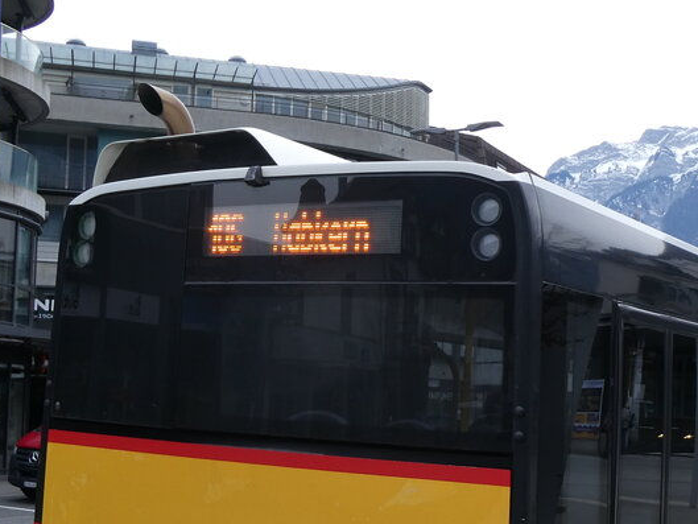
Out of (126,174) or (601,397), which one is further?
(126,174)

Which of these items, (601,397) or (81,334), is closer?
(601,397)

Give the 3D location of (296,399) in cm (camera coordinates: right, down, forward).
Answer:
(-22, 59, 478)

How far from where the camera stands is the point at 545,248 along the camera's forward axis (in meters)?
4.41

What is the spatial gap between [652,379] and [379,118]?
4791 centimetres

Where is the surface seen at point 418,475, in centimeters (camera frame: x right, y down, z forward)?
(28, 84, 436)

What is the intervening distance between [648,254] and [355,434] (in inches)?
72.9

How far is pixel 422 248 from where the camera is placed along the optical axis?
4575 mm

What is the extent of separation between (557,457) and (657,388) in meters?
1.27

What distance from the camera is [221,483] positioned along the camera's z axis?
4891mm

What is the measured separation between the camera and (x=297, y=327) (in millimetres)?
4845

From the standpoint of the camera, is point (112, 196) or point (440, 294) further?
point (112, 196)

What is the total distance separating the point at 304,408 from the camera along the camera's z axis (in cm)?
474

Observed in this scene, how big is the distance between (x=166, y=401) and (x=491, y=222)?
178cm

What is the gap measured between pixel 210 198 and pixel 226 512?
145 centimetres

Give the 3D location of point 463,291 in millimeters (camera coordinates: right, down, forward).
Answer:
(458, 117, 4441)

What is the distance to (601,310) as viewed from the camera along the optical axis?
15.8 feet

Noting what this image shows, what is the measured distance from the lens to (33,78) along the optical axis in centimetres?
3045

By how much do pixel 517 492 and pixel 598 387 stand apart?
2.68 ft

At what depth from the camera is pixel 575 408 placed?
4503 millimetres

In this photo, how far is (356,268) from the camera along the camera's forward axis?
15.5 feet
